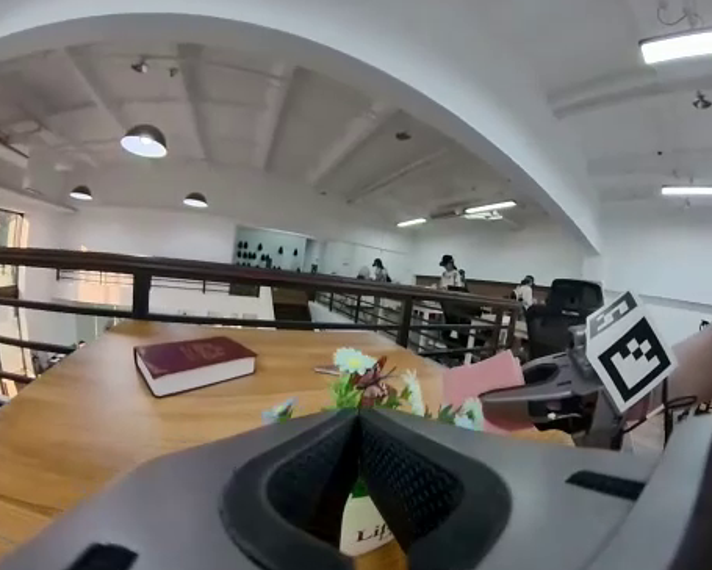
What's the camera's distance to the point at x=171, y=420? approximately 25.7 centimetres
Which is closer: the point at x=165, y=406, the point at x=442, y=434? the point at x=442, y=434
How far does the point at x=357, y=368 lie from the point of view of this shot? approximately 16.4 centimetres
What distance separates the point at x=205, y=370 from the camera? approximately 36.8 centimetres
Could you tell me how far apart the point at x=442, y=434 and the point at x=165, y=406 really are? approximately 40.8 centimetres
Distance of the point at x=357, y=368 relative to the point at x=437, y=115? approximately 162.3 centimetres
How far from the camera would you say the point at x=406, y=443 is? approximately 6.9 centimetres
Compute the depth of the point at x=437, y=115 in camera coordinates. approximately 124.1 centimetres
